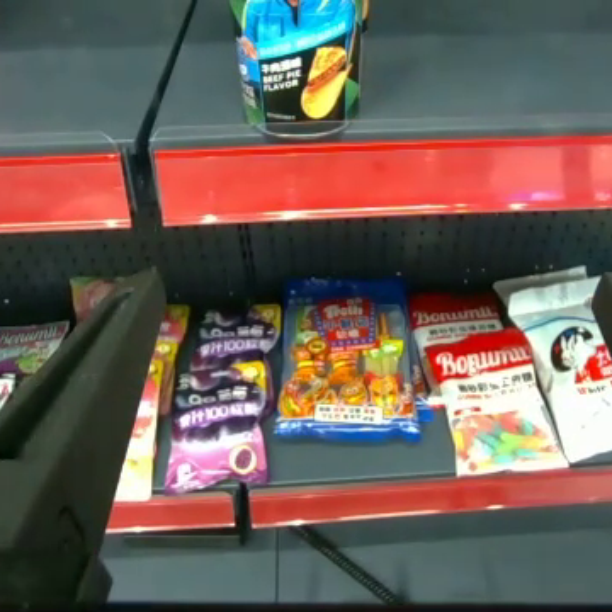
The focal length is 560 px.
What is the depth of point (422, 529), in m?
0.969
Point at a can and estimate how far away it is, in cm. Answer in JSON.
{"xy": [298, 34], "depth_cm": 26.5}
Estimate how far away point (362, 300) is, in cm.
73.3
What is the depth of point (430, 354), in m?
0.677
